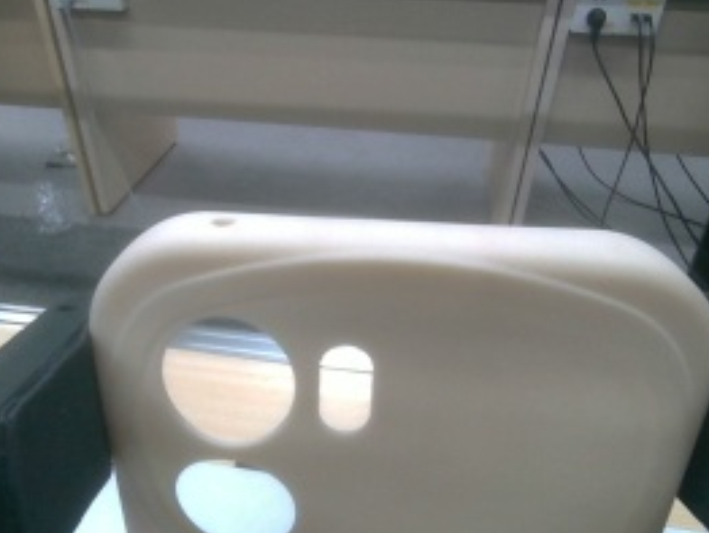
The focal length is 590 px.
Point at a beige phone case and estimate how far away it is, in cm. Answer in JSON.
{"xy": [409, 409], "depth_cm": 7.7}
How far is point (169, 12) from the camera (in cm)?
139.2
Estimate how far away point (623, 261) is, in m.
0.069
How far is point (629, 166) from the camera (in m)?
1.630
